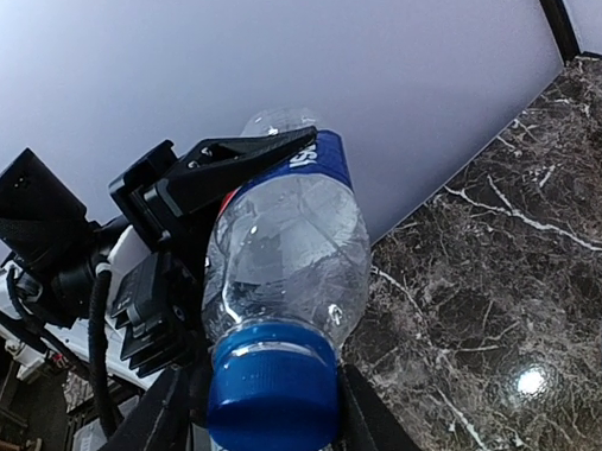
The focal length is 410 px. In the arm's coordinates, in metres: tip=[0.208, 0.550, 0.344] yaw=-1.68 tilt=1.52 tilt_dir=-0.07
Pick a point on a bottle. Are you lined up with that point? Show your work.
Bottle: at (289, 248)
Spot straight below the gripper: (261, 384)
Gap right in the image ≈ 0.014 m
Gap up in the image ≈ 0.041 m
Image right, in the arm's axes = (cos(yaw), sin(yaw)) = (cos(-1.68), sin(-1.68)) = (-0.109, -0.994)
Image up, in the arm's axes = (-sin(yaw), cos(yaw)) = (0.994, -0.109)
Move = gap right × image right + gap up × image up = 0.014 × (-0.109, -0.994) + 0.041 × (0.994, -0.109) = (0.039, -0.018) m
Goal = tip + move = (0.208, 0.550) + (0.039, -0.018) = (0.247, 0.532) m
Distance to move = √(0.039² + (-0.018)²) = 0.043 m
Lined up (within 0.02 m)? 0.043 ≥ 0.02, so no
